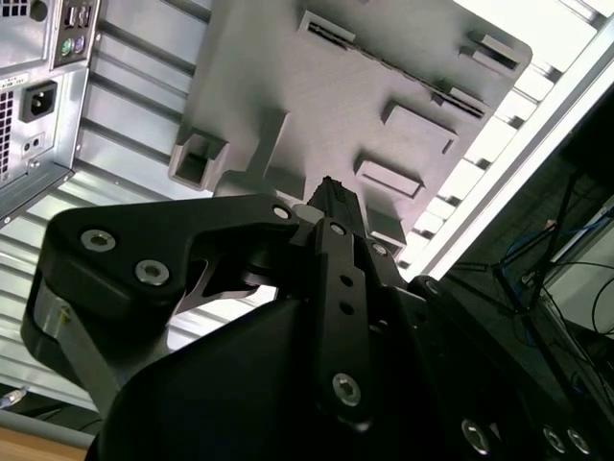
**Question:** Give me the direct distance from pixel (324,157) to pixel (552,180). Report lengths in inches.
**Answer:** The segment joining pixel (324,157) and pixel (552,180) has a length of 45.8 in.

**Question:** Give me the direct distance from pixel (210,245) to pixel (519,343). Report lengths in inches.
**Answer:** The segment joining pixel (210,245) and pixel (519,343) has a length of 70.2 in.

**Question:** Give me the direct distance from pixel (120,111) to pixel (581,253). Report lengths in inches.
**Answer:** The segment joining pixel (120,111) and pixel (581,253) has a length of 53.4 in.

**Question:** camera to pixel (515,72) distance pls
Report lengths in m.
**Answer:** The camera is separated from pixel (515,72) by 0.253 m.

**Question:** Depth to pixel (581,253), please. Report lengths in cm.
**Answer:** From the viewpoint of this photo, pixel (581,253) is 118.4 cm away.

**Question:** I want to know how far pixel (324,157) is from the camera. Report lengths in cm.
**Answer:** Pixel (324,157) is at a depth of 31.3 cm.

